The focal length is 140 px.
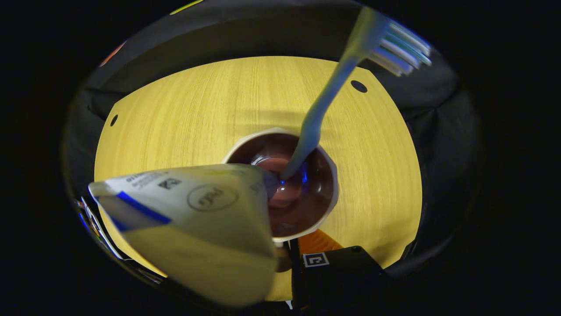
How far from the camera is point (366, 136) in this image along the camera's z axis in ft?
1.037

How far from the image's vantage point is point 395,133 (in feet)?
1.089

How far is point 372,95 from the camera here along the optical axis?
13.40 inches

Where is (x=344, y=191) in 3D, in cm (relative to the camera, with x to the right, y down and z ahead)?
(14.3, 7.4, 27.9)

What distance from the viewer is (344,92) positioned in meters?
0.328

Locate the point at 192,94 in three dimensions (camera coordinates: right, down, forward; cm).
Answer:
(-24.3, -21.3, 29.2)

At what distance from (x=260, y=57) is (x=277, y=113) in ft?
0.833

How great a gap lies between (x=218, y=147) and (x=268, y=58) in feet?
1.139

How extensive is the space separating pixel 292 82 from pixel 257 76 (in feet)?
0.315

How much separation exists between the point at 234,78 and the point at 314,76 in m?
0.227

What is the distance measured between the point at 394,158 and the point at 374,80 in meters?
0.336

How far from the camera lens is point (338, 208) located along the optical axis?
268mm

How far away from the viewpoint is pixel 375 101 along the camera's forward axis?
33.8 centimetres

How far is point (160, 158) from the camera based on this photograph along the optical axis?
265mm

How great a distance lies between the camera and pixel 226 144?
28.8 centimetres

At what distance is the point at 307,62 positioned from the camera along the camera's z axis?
1.093ft

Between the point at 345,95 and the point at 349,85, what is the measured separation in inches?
2.37

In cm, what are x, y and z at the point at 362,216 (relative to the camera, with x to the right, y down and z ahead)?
(19.9, 14.9, 27.2)
